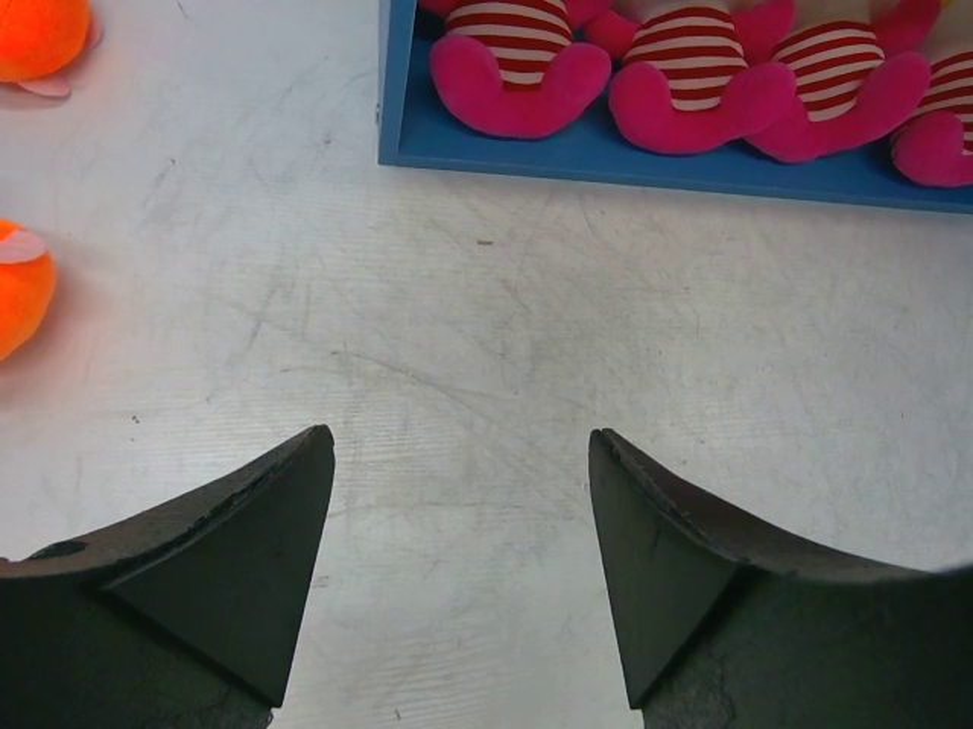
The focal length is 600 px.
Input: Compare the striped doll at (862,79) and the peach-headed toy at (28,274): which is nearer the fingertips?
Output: The peach-headed toy.
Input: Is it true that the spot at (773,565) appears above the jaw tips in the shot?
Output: No.
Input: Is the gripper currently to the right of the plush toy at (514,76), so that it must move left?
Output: No.
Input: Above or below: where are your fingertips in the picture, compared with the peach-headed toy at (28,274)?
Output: Below.
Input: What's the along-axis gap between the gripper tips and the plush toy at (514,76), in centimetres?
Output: About 28.1cm.
